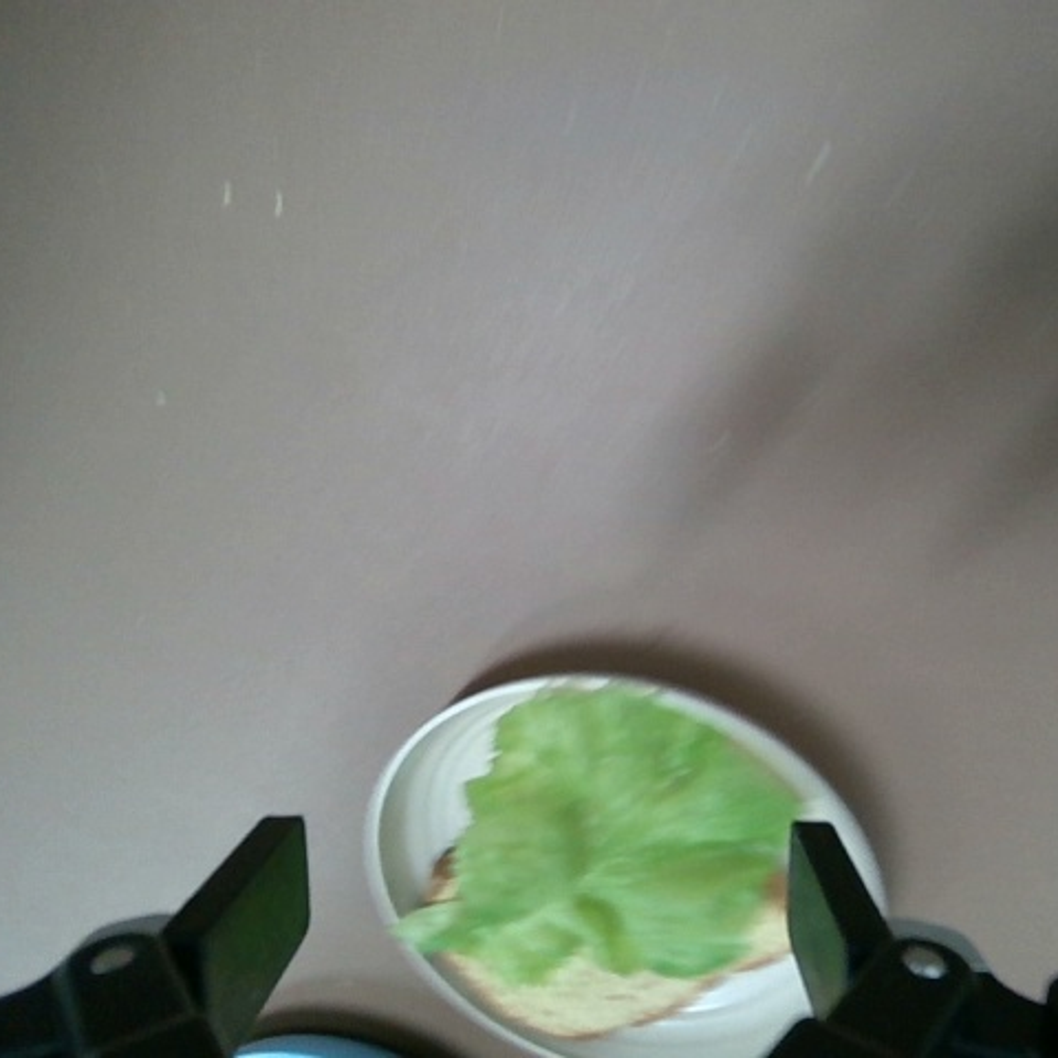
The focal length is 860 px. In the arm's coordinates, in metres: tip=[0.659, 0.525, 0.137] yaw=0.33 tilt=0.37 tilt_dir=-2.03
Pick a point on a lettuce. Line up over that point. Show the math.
Lettuce: pixel (624, 838)
Going straight down, the gripper lands at: (686, 559)
Gap right in the image ≈ -0.015 m
Gap up in the image ≈ -0.099 m
Image right, in the arm's axes = (cos(yaw), sin(yaw)) = (cos(0.33), sin(0.33)) = (0.946, 0.324)
Image up, in the arm's axes = (-sin(yaw), cos(yaw)) = (-0.324, 0.946)
Move = gap right * image right + gap up * image up = -0.015 * (0.946, 0.324) + (-0.099) * (-0.324, 0.946) = (0.018, -0.099) m
Goal = tip + move = (0.659, 0.525) + (0.018, -0.099) = (0.677, 0.426) m
Length of the move = sqrt(0.018^2 + (-0.099)^2) = 0.101 m
Lined up before the move (within 0.02 m)? 0.101 >= 0.02, so no
